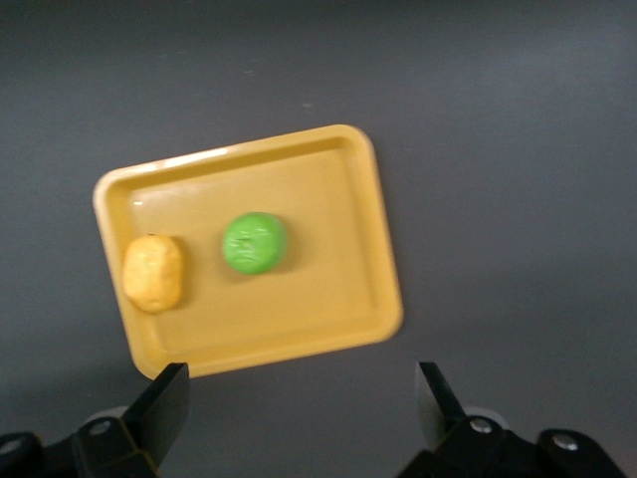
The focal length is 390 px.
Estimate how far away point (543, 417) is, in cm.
51.1
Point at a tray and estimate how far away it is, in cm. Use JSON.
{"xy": [373, 270], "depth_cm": 47.6}
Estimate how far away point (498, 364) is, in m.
0.504
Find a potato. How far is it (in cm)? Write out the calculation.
Pixel: (154, 272)
Edge pixels: (153, 235), (153, 313)
Size in the image = 313 - 235 = 78 px
Real size: about 8.9 cm
Distance = focal length * real size / size in the image = 390 * 8.9 / 78 = 44.5 cm
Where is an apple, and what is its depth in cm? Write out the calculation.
Pixel: (256, 244)
Edge pixels: (222, 243), (287, 243)
Size in the image = 287 - 222 = 65 px
Real size: about 7.3 cm
Distance = focal length * real size / size in the image = 390 * 7.3 / 65 = 43.8 cm
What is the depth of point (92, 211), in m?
0.475
